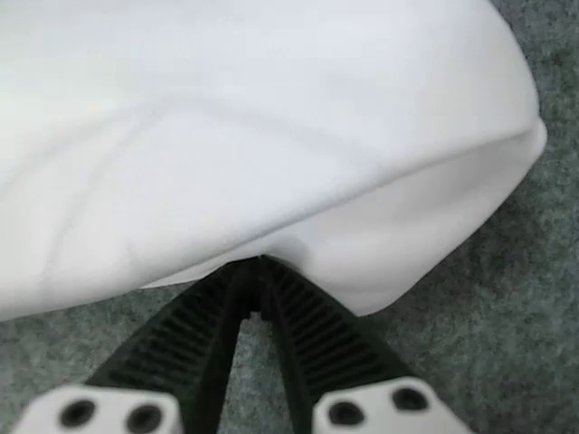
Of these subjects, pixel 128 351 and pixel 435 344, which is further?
pixel 435 344

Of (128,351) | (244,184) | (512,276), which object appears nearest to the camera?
(128,351)

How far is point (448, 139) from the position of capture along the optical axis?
0.375 feet

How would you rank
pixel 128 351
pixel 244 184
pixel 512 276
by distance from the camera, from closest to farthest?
pixel 128 351 → pixel 244 184 → pixel 512 276

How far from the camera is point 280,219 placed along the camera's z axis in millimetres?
115

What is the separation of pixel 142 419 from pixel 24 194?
8.4 cm

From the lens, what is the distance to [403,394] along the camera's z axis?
75mm

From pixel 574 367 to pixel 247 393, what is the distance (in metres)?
0.11

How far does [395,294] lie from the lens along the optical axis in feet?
0.44

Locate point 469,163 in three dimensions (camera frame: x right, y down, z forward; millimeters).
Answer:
(54, -14, 121)

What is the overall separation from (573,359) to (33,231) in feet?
0.57

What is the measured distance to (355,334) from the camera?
0.09 meters

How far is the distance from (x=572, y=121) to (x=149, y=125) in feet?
0.45

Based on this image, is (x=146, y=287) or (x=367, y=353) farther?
(x=146, y=287)

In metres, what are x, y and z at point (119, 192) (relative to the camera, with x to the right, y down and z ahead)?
(-0.048, -0.006, 0.120)

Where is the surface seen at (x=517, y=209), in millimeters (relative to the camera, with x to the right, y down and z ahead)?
(77, -1, 138)

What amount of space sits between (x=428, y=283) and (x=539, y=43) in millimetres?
90

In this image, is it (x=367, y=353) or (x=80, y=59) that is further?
(x=80, y=59)

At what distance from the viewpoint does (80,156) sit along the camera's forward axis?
0.12 meters

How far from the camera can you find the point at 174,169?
0.391 ft

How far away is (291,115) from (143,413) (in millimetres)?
83

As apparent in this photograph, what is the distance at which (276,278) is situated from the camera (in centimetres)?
11.3

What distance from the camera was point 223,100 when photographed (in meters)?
0.12
